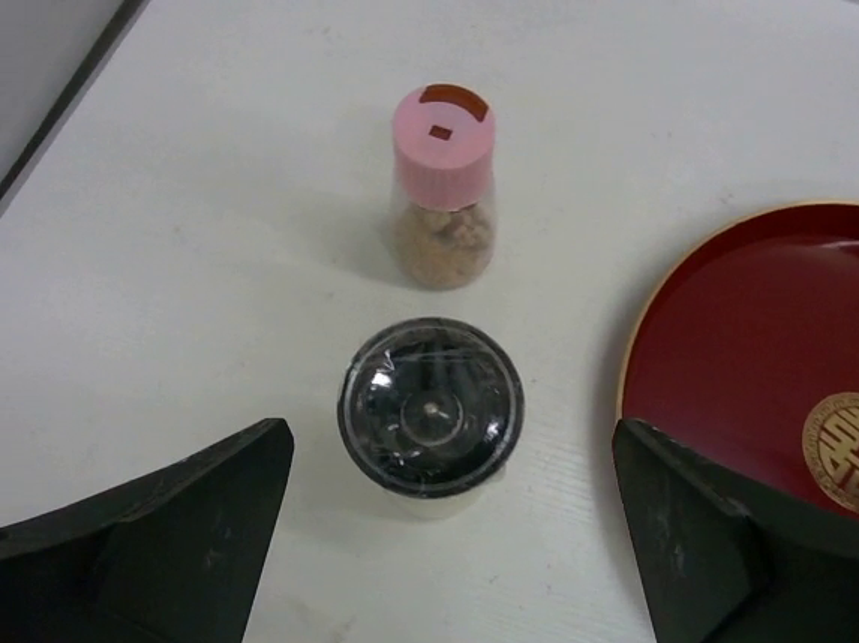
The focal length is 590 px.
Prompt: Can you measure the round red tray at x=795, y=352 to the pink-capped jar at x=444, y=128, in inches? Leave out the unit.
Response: 9.6

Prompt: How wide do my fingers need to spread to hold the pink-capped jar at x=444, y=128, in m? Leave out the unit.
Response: 0.047

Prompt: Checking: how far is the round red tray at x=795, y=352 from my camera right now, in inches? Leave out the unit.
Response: 13.7

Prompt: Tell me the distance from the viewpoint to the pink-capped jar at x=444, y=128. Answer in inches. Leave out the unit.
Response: 10.2

